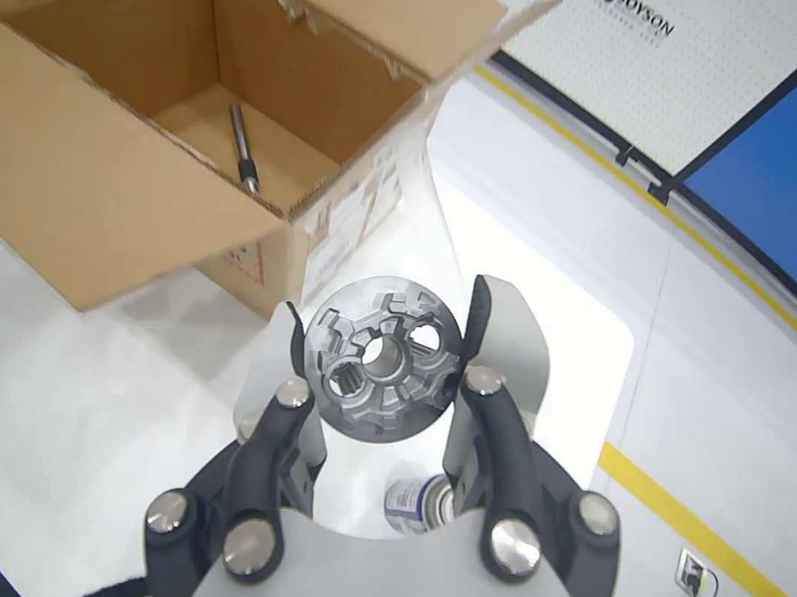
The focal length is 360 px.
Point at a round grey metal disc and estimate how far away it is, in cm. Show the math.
Location: (397, 320)
Opposite edges: (382, 277), (382, 442)
Apparent size = 442 - 277 = 165 px
True size: about 5.1 cm
Depth = focal length * true size / apparent size = 360 * 5.1 / 165 = 11.1 cm
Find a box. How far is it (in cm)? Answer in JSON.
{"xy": [85, 128], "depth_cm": 18.7}
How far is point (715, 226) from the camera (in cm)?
187.3
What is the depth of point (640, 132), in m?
1.826
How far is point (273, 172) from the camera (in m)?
0.429
